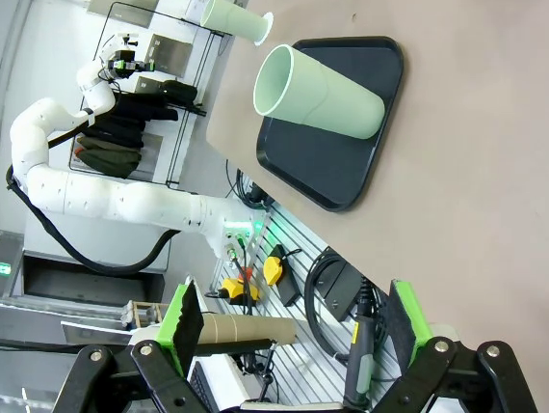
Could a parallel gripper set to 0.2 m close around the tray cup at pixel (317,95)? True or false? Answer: True
